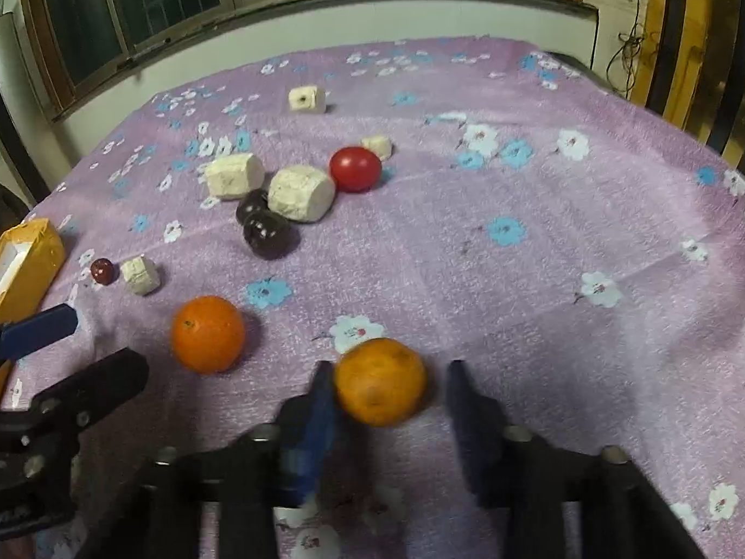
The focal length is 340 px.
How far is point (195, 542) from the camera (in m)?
0.05
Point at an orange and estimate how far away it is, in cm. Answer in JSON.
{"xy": [207, 334], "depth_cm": 11.5}
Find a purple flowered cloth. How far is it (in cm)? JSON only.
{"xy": [542, 233], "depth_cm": 15.8}
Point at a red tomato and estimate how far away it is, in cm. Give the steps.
Location: (355, 167)
Edge pixels: (329, 169), (381, 169)
Size in the image = 381 - 329 = 52 px
Real size: about 3.0 cm
Distance = focal length * real size / size in the image = 340 * 3.0 / 52 = 19.6 cm
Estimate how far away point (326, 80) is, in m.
0.35
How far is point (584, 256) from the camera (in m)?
0.14
